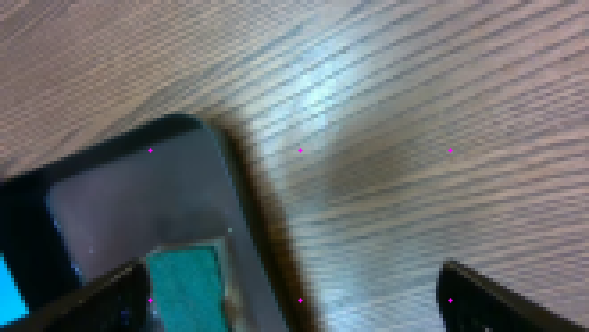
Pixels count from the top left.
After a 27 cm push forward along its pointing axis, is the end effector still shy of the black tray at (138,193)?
No
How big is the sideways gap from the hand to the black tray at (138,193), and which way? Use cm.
left by 12
